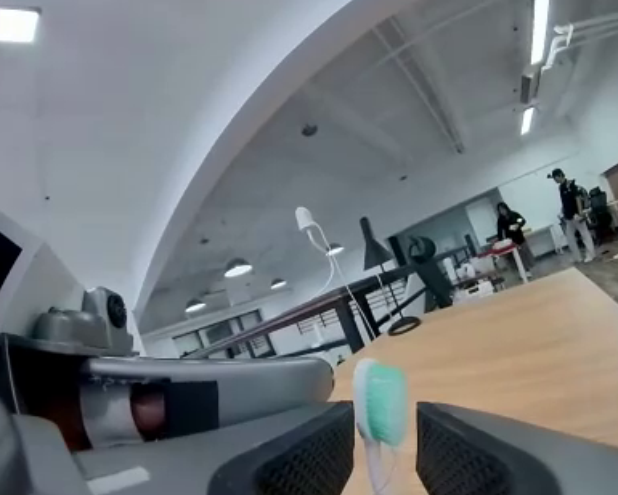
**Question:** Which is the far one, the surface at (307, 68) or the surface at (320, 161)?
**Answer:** the surface at (320, 161)

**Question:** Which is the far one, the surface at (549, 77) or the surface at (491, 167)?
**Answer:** the surface at (491, 167)

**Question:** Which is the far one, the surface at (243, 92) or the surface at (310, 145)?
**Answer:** the surface at (310, 145)

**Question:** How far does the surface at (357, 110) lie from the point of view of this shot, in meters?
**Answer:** about 3.36 metres

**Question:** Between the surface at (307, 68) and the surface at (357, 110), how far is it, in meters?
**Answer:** about 2.53 metres

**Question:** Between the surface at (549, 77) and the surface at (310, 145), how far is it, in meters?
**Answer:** about 4.03 metres

